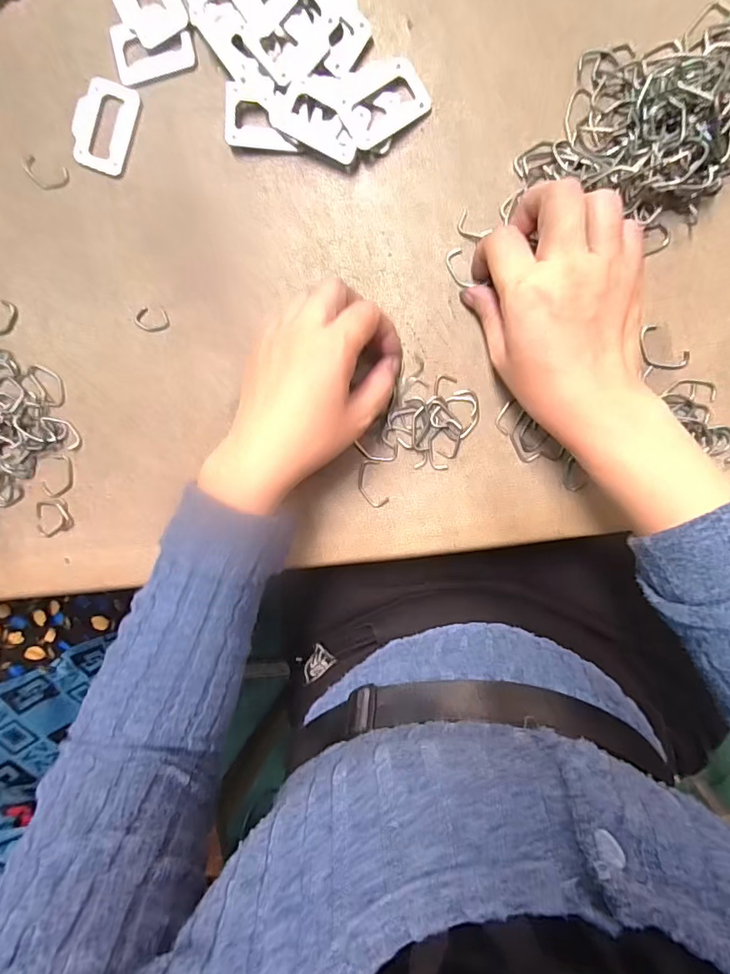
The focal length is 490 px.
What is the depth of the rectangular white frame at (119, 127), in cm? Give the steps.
Endpoints: (114, 81), (90, 170)
Physical size ≈ 5.9 cm
Size in pixels = √((114 - 90)² + (170 - 81)²) = 92 px
Distance from the camera = focal length · physical size / size in pixels = 490 · 5.9 / 92 = 31.4 cm
